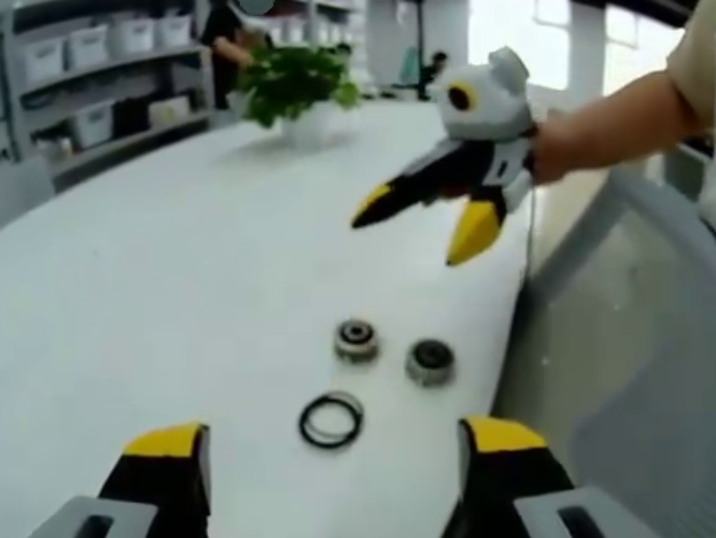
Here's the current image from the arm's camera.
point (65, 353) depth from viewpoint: 10.6 in
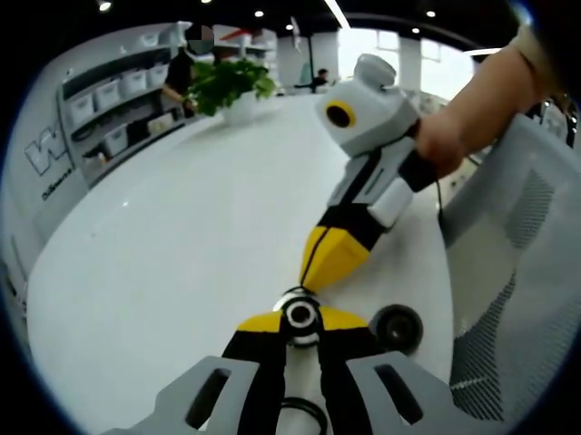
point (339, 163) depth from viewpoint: 12.5 in
